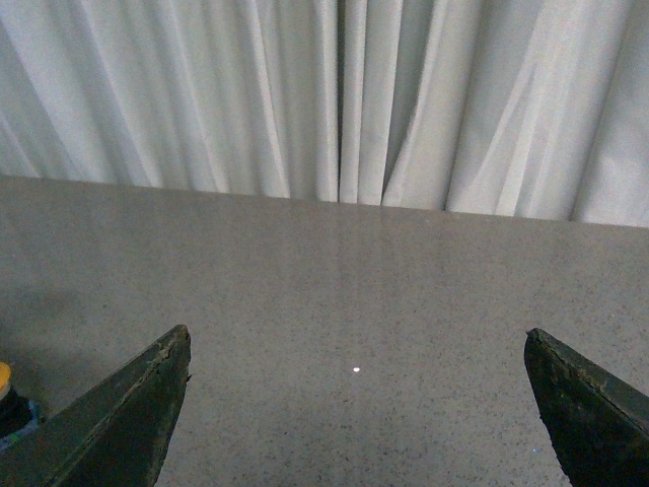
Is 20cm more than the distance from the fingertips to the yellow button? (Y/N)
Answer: N
